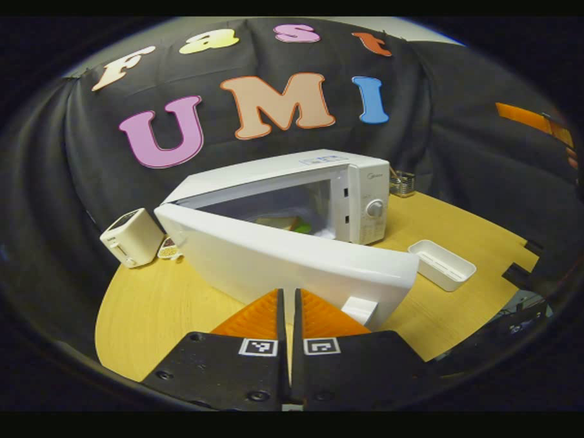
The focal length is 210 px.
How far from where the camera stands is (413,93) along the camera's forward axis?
574 mm

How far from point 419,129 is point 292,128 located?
20.81 inches

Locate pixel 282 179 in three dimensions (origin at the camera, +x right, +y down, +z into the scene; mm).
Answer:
(-14, -68, 308)

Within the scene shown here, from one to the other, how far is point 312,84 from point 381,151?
1.268 feet

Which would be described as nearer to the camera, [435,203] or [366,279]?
[366,279]

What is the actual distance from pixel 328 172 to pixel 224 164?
0.40 m

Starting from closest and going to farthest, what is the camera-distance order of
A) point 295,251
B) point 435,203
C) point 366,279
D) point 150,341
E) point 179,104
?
point 366,279, point 295,251, point 150,341, point 179,104, point 435,203

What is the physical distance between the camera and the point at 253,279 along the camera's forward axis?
20.0 centimetres

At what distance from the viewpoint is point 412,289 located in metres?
0.30

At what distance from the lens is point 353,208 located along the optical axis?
36.0 centimetres

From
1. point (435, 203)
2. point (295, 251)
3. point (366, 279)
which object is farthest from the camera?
point (435, 203)

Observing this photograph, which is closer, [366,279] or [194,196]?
[366,279]

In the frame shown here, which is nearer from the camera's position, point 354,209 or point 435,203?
point 354,209

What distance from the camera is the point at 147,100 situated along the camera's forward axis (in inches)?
15.74

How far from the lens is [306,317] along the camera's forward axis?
0.11 meters

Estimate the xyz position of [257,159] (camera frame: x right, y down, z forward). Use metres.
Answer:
(-0.108, -0.216, 0.623)

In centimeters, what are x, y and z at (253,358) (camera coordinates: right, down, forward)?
(-1.4, 6.2, 6.2)

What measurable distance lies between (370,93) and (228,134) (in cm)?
52.7

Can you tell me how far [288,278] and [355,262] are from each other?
0.06 metres

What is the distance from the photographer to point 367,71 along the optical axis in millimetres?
525

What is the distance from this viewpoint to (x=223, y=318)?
318 millimetres

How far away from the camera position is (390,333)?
7.3 cm

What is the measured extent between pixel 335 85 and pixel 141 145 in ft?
2.17
